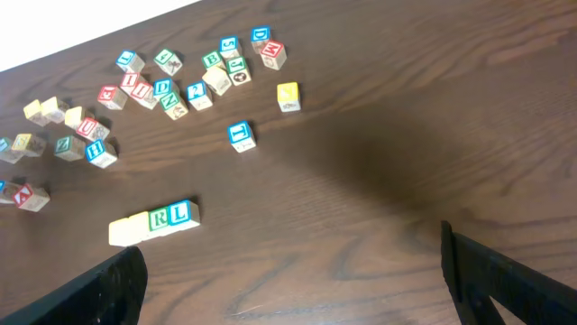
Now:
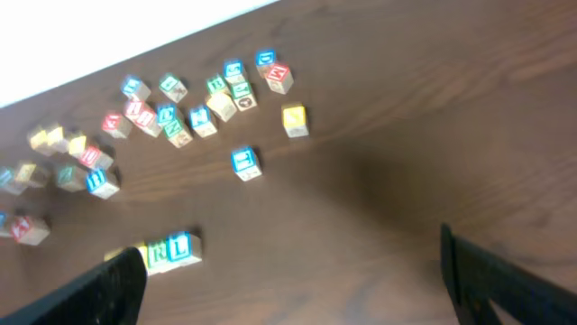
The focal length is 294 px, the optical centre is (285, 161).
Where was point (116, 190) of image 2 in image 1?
[114, 159]
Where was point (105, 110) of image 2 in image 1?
[100, 81]
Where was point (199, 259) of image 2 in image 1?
[198, 223]
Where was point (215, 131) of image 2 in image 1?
[210, 104]
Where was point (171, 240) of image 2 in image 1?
[171, 206]
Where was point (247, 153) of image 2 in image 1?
[242, 125]
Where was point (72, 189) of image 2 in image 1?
[70, 158]
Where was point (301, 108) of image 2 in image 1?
[294, 84]
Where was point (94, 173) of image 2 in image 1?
[92, 143]
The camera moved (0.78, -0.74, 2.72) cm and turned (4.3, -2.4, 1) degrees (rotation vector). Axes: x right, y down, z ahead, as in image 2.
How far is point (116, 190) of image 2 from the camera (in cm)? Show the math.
Match in image 1: (114, 159)
Lens distortion: small
Corrected for the turn = (114, 159) rotated by (-4.3, 2.4, -1) degrees = (130, 184)
Disparity in x = 130 - 116 = 14 px
Pixels from centre = 130 - 285 = -155 px
Depth = (focal length * move right - pixels from centre * move ahead) / disparity = (294 * 0.78 - (-155) * 2.72) / 14 = (229.32 - (-421.6)) / 14 = 650.92 / 14 = 46.5 cm
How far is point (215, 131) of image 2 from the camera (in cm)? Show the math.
Match in image 1: (210, 104)
Lens distortion: small
Corrected for the turn = (210, 104) rotated by (-4.3, 2.4, -1) degrees = (223, 128)
Disparity in x = 223 - 215 = 8 px, too small to triangulate
Depth ~ 46.3 cm
